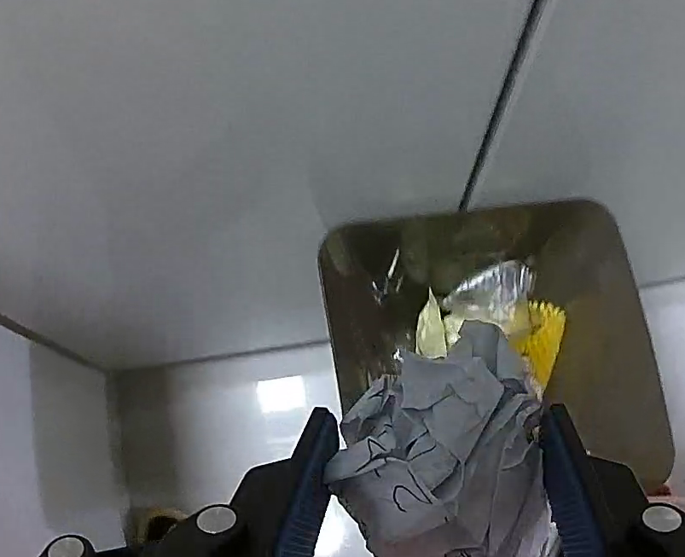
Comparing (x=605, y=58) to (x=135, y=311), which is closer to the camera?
(x=605, y=58)

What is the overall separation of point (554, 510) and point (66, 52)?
0.664 feet

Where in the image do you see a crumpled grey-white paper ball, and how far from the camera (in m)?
[449,472], 0.093 m

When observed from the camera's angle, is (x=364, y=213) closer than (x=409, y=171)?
No

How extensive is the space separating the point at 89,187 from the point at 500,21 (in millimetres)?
203

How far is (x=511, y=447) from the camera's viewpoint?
3.89 inches

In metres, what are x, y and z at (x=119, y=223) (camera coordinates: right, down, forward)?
(-0.129, -0.031, 0.281)

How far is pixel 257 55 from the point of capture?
0.181 meters

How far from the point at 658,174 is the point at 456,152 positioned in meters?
0.155

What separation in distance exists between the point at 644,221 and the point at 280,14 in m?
0.347

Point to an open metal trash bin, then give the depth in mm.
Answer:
[612,336], 318 mm

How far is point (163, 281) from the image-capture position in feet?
1.208

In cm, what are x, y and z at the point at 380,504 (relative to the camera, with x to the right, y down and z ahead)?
(0.6, 4.3, 9.4)

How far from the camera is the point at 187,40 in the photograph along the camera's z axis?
6.59 inches

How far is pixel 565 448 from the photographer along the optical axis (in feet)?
0.297

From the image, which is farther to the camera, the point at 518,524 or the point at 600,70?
the point at 600,70

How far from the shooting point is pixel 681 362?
610mm

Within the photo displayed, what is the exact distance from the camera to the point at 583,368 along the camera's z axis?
35.1cm

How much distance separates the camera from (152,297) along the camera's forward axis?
39.4 cm
